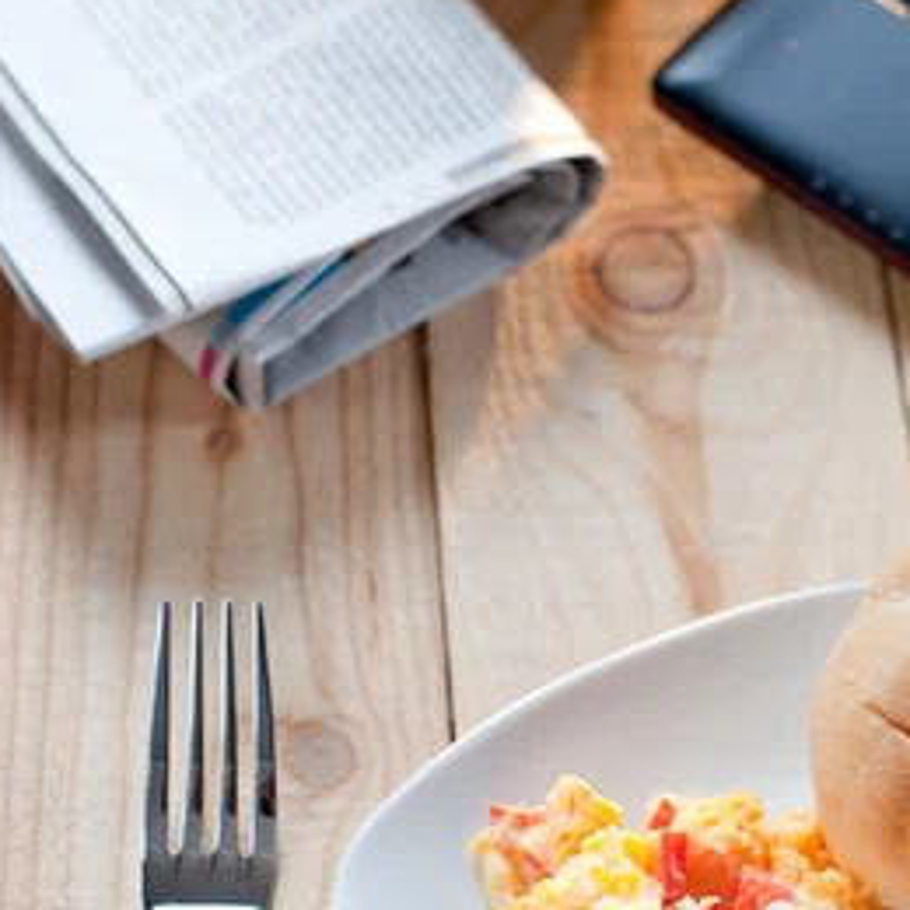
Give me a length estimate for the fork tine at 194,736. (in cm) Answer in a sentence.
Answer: Physically, the fork tine at 194,736 is about 4.8 centimeters in length.
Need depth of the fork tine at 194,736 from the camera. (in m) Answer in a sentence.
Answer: The distance between the lens and the fork tine at 194,736 is 0.713 meters.
